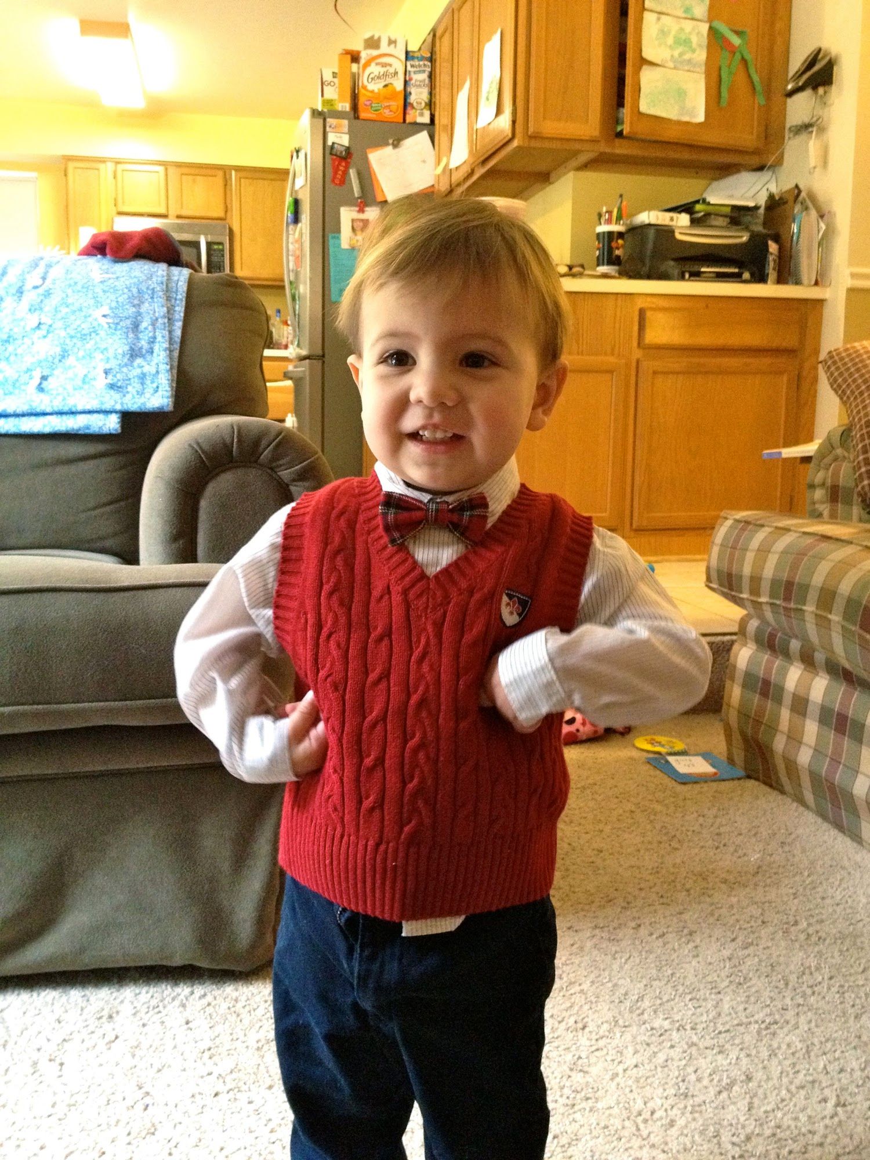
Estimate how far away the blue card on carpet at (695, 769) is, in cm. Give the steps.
Opposite edges: (646, 758), (745, 777)
True size ≈ 20.1 cm
Size in the image = √((745 − 646)² + (777 − 758)²) = 101 px
Focal length ≈ 960 px
Distance from the camera = focal length × true size / size in the image = 960 × 20.1 / 101 = 191.0 cm
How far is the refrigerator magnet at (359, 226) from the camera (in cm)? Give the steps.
Opposite edges: (355, 206), (355, 249)
True size ≈ 16.7 cm
Size in the image = 249 − 206 = 43 px
Distance from the camera = focal length × true size / size in the image = 960 × 16.7 / 43 = 372.8 cm
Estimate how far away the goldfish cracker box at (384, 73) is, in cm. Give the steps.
Opposite edges: (383, 35), (380, 121)
True size ≈ 34.5 cm
Size in the image = √((383 − 380)² + (121 − 35)²) = 86 px
Distance from the camera = focal length × true size / size in the image = 960 × 34.5 / 86 = 385.1 cm
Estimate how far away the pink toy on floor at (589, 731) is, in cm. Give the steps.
Opposite edges: (561, 738), (631, 727)
True size ≈ 15.4 cm
Size in the image = √((631 − 561)² + (738 − 727)²) = 71 px
Distance from the camera = focal length × true size / size in the image = 960 × 15.4 / 71 = 208.2 cm
